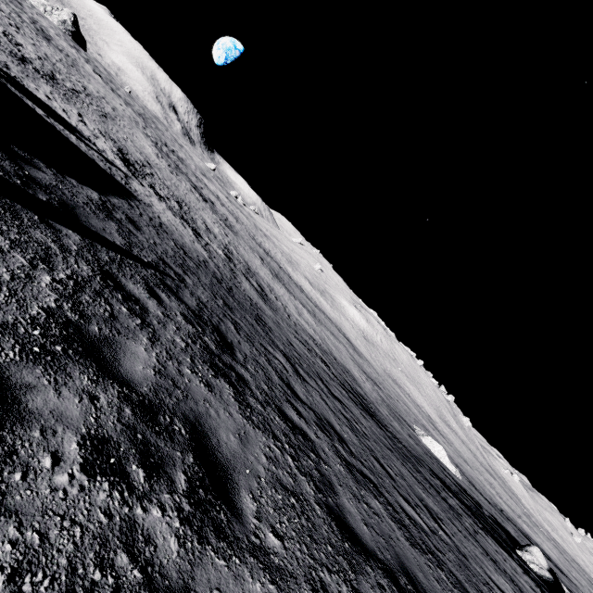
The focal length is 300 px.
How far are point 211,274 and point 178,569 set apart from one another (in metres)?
13.0

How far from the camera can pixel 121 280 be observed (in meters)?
5.25

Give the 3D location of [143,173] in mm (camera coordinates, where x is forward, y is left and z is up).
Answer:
(23547, 12178, 9750)

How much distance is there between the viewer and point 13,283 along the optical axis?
3.01m

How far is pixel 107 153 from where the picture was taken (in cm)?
1925

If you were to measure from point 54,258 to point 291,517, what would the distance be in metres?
4.51

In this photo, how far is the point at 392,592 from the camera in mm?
3770

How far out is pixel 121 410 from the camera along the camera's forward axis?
275cm

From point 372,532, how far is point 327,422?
12.0 ft

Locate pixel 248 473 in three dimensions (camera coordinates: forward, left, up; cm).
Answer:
(347, 56, -207)

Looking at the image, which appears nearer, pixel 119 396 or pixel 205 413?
pixel 119 396

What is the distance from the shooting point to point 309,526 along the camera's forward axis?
354cm

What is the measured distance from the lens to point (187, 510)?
95.3 inches

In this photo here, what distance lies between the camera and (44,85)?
1997 centimetres

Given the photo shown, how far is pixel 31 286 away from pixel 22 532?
2.55 m

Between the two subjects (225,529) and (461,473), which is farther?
(461,473)

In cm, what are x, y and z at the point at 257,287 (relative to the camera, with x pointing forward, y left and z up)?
(2494, 331, 74)

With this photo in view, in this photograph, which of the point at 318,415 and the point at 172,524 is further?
the point at 318,415

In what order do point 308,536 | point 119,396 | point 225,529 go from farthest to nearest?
point 308,536
point 119,396
point 225,529

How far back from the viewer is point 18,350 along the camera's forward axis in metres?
2.41

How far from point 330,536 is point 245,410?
2032mm

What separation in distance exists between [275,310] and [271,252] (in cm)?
4414

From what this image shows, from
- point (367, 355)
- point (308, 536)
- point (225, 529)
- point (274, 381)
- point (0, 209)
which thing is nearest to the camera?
point (225, 529)
